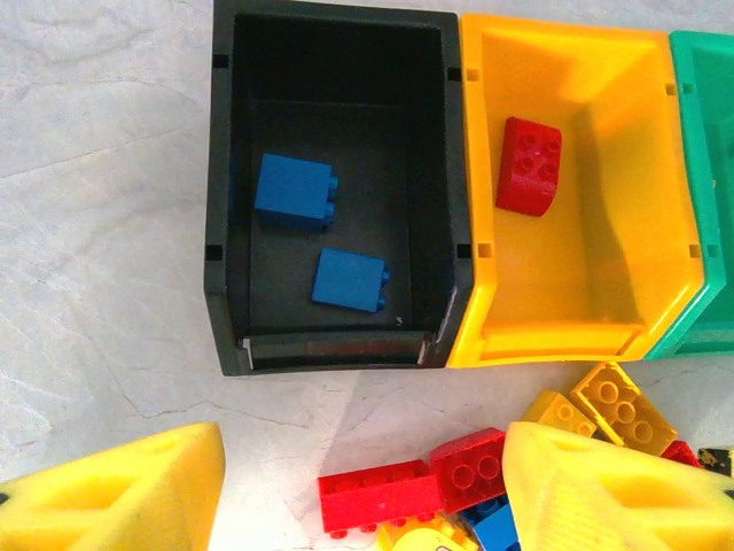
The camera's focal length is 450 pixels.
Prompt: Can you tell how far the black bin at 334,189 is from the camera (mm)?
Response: The depth is 257 mm.

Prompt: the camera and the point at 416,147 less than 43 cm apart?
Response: yes

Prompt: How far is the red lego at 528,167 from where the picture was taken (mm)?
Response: Roughly 281 mm from the viewpoint.

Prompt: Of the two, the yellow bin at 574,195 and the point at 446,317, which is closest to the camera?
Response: That would be the point at 446,317.

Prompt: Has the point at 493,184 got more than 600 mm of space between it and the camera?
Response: no

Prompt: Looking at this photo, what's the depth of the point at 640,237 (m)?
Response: The point at 640,237 sits about 0.252 m away.

